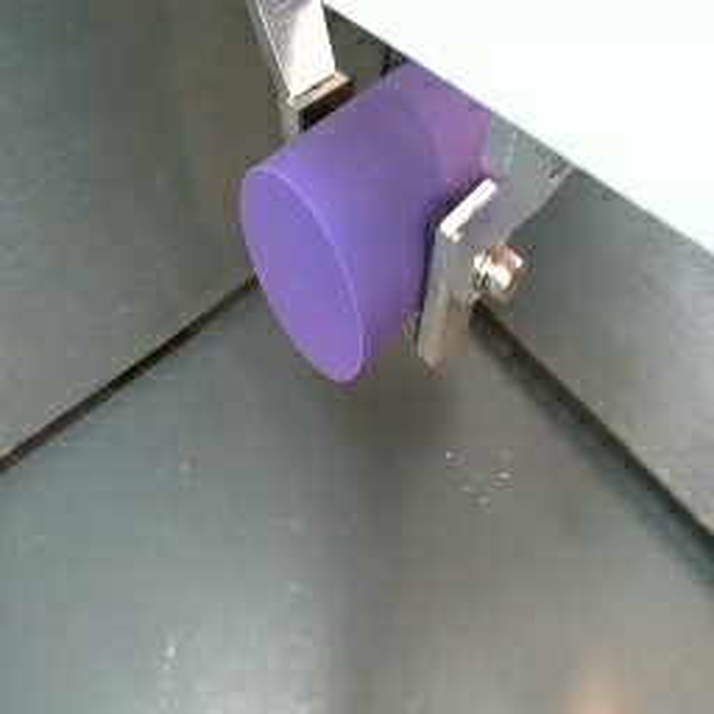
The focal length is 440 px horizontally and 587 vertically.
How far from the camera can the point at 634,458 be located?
190 millimetres

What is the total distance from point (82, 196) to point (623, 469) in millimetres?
245

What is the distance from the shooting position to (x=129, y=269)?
189 millimetres

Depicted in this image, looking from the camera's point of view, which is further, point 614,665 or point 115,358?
point 115,358

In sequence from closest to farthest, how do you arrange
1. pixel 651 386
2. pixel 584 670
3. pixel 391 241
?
pixel 391 241 → pixel 584 670 → pixel 651 386

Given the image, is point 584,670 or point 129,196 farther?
point 129,196

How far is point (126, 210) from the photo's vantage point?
186 mm

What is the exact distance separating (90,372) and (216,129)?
0.323 feet

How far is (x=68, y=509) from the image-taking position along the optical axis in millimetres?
172

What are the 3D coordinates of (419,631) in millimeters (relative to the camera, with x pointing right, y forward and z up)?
(26, 158, -74)

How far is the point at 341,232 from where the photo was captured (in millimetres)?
110

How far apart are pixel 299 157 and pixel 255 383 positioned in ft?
0.329

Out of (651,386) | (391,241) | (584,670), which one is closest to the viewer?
(391,241)

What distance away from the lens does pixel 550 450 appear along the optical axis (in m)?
0.191

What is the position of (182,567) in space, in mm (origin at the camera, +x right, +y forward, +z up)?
(-63, 164, -59)

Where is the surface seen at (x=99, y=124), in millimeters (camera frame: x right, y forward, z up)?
(-103, 178, 73)

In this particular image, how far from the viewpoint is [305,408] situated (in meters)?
0.196

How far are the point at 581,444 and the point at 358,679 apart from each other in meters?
0.122

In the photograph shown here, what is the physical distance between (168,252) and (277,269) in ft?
0.272

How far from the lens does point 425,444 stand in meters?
0.190

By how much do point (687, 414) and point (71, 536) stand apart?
0.243 meters

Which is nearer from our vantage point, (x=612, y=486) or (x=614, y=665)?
(x=614, y=665)

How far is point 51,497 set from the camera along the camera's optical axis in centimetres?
17.4
